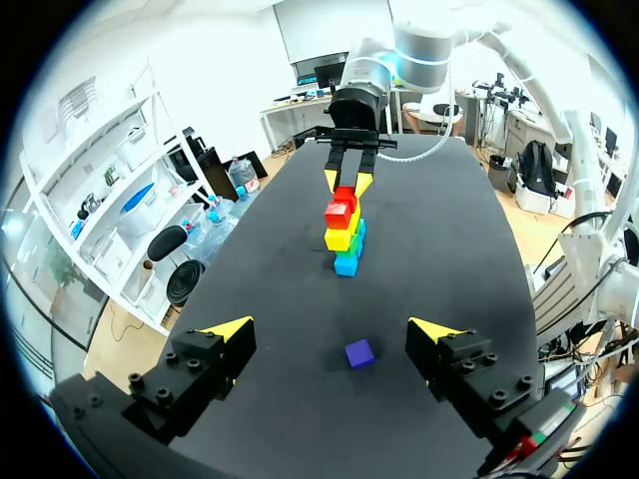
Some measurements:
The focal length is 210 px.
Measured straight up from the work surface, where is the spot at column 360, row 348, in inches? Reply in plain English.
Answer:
Its height is 1.1 in.
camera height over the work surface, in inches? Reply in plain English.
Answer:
It's 11.8 in up.
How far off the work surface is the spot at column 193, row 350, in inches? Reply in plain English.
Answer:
It's 9.4 in up.
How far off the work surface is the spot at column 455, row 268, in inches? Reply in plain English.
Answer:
Its height is 0.0 in.
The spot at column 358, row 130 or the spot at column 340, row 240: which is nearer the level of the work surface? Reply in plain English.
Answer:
It's the spot at column 340, row 240.
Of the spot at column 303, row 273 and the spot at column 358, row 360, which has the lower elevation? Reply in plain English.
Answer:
It's the spot at column 303, row 273.
